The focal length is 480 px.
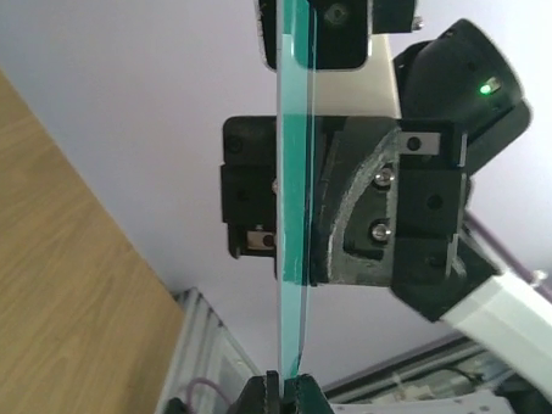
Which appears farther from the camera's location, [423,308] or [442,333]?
[442,333]

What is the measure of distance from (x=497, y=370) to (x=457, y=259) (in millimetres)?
551

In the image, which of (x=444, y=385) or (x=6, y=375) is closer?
(x=6, y=375)

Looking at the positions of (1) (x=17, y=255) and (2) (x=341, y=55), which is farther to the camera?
(1) (x=17, y=255)

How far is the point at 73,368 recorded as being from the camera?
424 mm

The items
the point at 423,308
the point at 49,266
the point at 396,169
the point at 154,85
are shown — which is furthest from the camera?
the point at 154,85

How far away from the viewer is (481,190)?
62.6cm

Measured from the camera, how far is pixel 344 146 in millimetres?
162

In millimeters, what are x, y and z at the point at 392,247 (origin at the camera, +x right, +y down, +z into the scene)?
(45, 16, 185)

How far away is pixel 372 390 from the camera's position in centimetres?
76.3

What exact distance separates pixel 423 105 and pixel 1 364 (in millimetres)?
352

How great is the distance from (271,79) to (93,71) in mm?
214

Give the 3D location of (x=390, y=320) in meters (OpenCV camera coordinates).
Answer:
(0.178, 0.177, 0.730)

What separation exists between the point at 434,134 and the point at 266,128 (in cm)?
6.9

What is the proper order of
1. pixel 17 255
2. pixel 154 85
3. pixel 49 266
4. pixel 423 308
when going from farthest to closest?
pixel 154 85, pixel 49 266, pixel 17 255, pixel 423 308

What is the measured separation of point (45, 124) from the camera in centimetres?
60.7

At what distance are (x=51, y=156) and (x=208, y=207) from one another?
20.7 centimetres

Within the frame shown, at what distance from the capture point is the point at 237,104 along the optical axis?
60.3cm

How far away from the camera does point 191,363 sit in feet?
2.00

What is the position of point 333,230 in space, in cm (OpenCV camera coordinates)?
(1.5, 0.6, 12.8)

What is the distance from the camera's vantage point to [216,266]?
0.70 meters

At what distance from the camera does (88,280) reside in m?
0.50

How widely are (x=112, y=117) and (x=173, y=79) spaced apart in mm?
93
